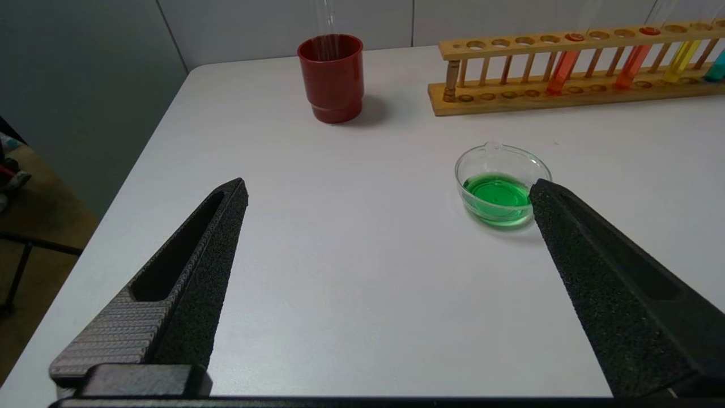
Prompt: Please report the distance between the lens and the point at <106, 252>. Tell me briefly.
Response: 14.3 inches from the camera.

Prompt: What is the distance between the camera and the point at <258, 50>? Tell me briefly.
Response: 25.1 inches, roughly.

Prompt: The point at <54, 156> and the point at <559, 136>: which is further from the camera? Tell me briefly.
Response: Looks like the point at <54, 156>.

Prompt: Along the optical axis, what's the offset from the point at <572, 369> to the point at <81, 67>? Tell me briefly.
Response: That's about 15.6 inches.

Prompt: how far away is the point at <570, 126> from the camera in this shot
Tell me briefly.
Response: 17.7 inches, roughly.

